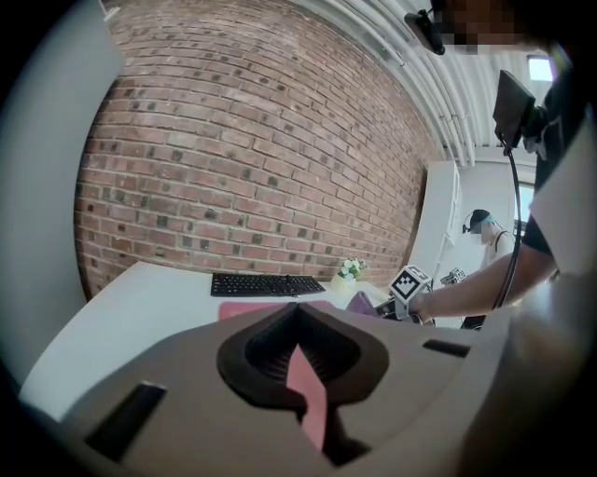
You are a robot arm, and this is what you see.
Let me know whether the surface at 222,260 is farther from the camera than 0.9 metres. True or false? false
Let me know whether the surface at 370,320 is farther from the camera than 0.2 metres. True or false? false
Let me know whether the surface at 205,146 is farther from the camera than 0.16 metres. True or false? true
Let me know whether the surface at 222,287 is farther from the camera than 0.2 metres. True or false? true
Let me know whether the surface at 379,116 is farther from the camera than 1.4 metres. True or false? false
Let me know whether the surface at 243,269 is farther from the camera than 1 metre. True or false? false
